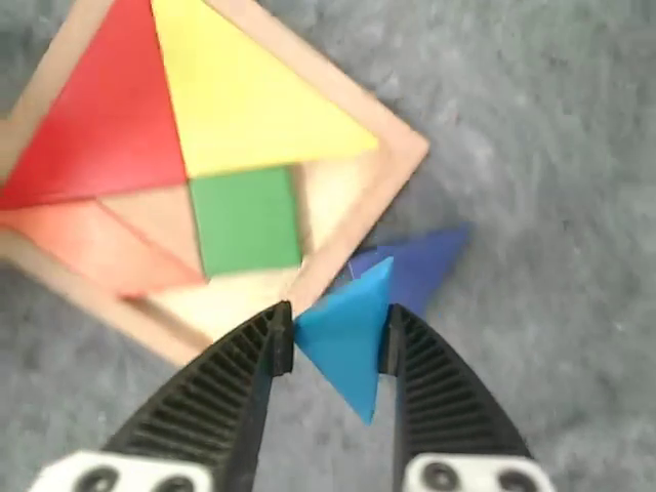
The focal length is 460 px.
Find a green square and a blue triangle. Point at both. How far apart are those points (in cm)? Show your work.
Green square: at (244, 210), depth ≈ 16.6 cm
Blue triangle: at (340, 330), depth ≈ 12.1 cm
Difference in the image plane ≈ 4.7 cm
Depth difference = 16.6 - 12.1 = 4.5 cm
Distance = √(difference in the image plane² + depth difference²) = √(4.7² + 4.5²) = 6.5 cm
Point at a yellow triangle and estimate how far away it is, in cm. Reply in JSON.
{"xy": [247, 113], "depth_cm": 16.0}
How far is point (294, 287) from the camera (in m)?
0.18
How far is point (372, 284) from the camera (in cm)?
11.7
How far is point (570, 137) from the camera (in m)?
0.18
